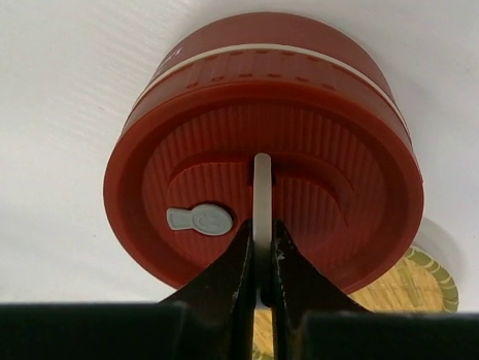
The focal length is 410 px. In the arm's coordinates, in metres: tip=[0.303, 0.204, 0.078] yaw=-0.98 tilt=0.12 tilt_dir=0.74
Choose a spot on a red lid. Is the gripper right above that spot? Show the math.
Red lid: at (275, 84)
Going straight down, the gripper lands at: (265, 123)
Gap right in the picture ≈ 0.005 m
Gap up in the picture ≈ 0.057 m
Picture right, in the arm's axes = (cos(yaw), sin(yaw)) = (cos(-0.98), sin(-0.98)) = (0.557, -0.830)
Picture up, in the arm's axes = (-sin(yaw), cos(yaw)) = (0.830, 0.557)
Move = gap right * picture right + gap up * picture up = 0.005 * (0.557, -0.830) + 0.057 * (0.830, 0.557) = (0.050, 0.028) m
Goal = tip + move = (0.303, 0.204) + (0.050, 0.028) = (0.353, 0.232) m
Distance to move = sqrt(0.050^2 + 0.028^2) = 0.057 m
Lined up (within 0.02 m)? 0.057 >= 0.02, so no
